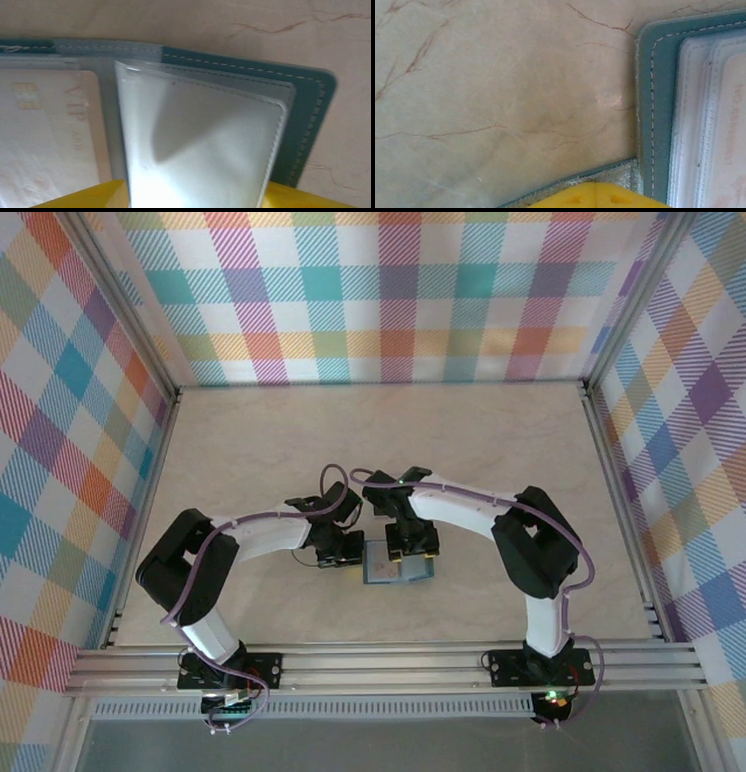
gripper tip distance to the wallet seen at (654, 112): 1.3 inches.
